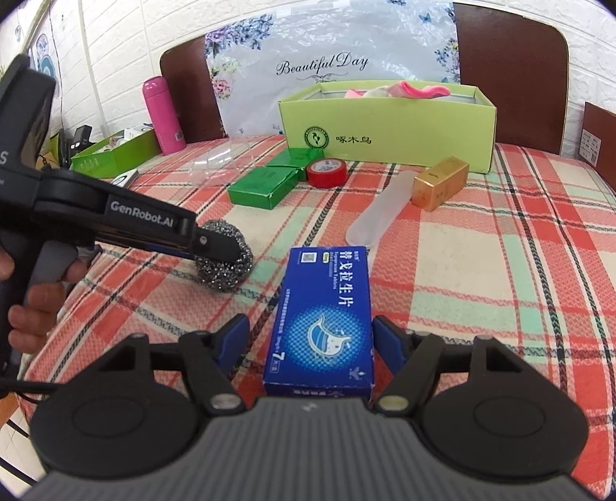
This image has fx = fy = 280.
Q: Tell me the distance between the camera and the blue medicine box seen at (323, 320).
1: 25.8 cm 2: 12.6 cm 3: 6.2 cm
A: 2: 12.6 cm
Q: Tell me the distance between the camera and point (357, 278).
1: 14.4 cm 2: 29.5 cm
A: 1: 14.4 cm
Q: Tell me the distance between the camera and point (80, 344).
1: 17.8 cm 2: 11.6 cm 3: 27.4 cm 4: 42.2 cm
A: 1: 17.8 cm
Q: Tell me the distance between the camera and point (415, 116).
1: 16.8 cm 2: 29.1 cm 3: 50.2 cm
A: 2: 29.1 cm
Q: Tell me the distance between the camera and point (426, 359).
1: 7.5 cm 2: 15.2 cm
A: 1: 7.5 cm
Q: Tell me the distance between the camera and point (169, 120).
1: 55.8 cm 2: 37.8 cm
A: 1: 55.8 cm
